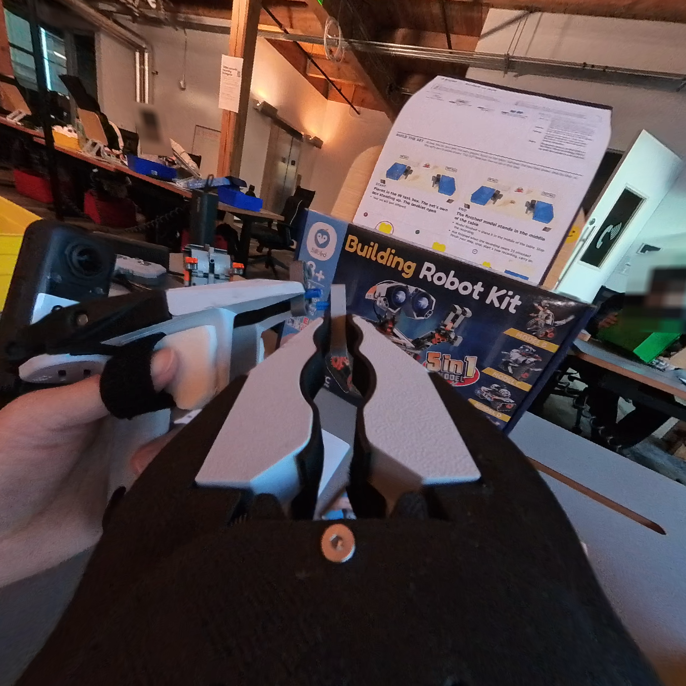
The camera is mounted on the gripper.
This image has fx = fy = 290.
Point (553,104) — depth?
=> 439 millimetres
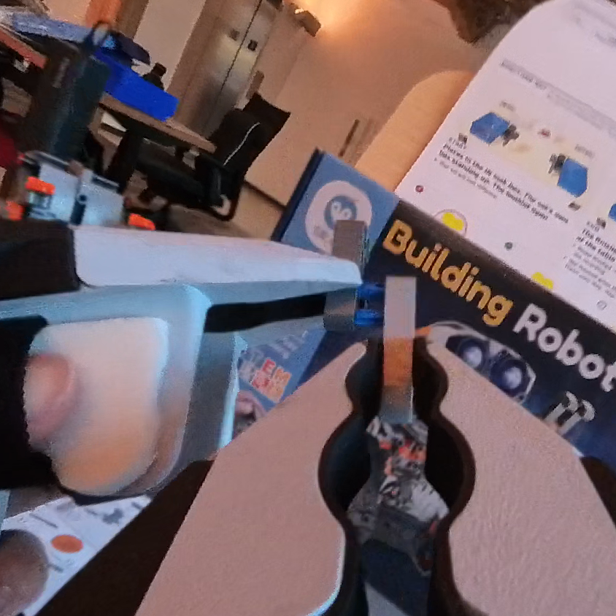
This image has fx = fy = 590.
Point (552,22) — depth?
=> 518 millimetres
